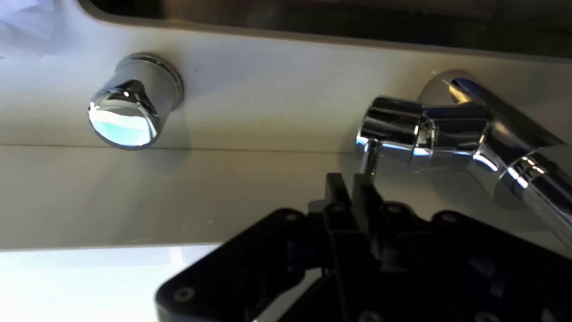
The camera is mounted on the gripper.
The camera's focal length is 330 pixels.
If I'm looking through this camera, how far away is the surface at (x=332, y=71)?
25.6 cm
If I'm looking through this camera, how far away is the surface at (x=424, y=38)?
38.0 cm
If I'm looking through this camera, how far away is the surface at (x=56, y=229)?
20.0 cm
